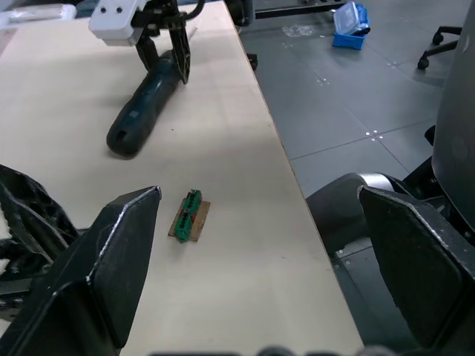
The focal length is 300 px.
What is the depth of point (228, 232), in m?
0.254
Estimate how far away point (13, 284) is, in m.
0.167
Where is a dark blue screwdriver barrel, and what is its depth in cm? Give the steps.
Position in the image: (132, 126)
Edges: (133, 96), (159, 112)
Span in the image = sqrt((159 - 133)^2 + (112 - 96)^2) = 31 px
Actual span: about 3.3 cm
Distance from the camera = focal length * actual span / span in the image = 300 * 3.3 / 31 = 31.9 cm
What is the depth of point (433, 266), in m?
0.064
